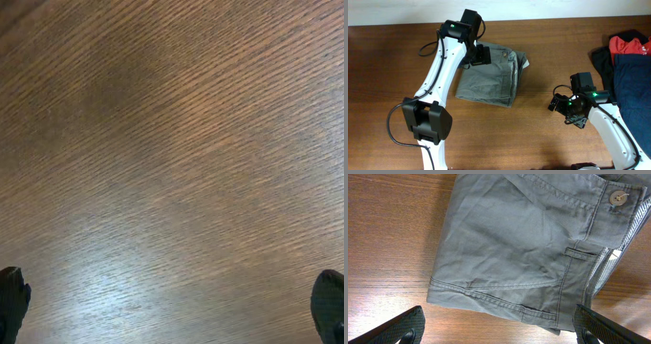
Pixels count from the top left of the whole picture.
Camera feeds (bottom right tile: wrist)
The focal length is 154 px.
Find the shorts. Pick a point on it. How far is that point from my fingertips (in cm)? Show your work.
Where the fingertips would meet: pixel (498, 313), depth ≈ 9.5 cm
Shorts: pixel (518, 244), depth ≈ 22.3 cm
Forward = object depth - fingertip depth = 22.3 - 9.5 = 12.8 cm
Right of the fingertips ≈ 2.9 cm
Down from the fingertips ≈ -5.5 cm
Distance = sqrt(forward^2 + right^2 + down^2) = sqrt(12.8^2 + 2.9^2 + (-5.5)^2) = 14.2 cm
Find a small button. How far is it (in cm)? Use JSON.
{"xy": [618, 196], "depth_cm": 16.3}
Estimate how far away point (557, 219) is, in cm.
18.7
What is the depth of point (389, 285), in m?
0.257
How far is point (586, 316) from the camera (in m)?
0.081
